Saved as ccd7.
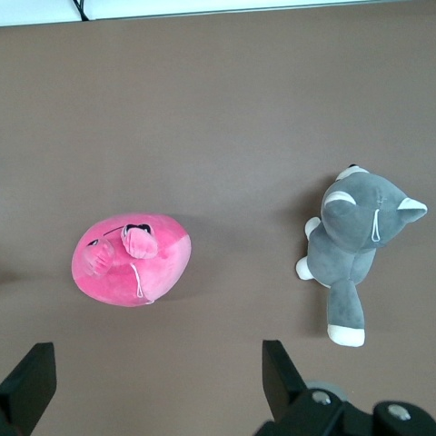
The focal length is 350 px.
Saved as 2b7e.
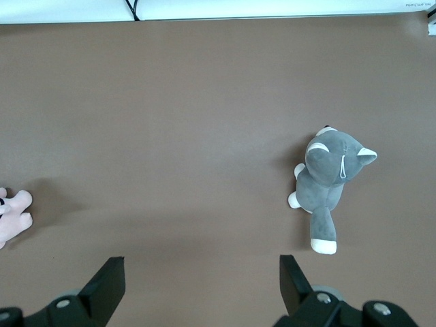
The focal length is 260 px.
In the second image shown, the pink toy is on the left.
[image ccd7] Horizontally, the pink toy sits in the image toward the left.
